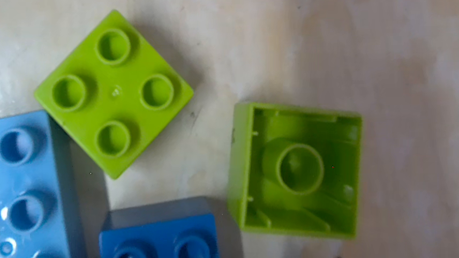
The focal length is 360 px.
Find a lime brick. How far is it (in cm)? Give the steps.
Pixel: (113, 95)
Edge pixels: (71, 137), (157, 52)
Size in pixels = √((157 - 71)² + (137 - 52)²) = 121 px
Actual size ≈ 3.1 cm
Distance from the camera = focal length · actual size / size in pixels = 360 · 3.1 / 121 = 9.2 cm
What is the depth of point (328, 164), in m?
0.101
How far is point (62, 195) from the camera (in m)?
0.098
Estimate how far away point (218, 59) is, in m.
0.120
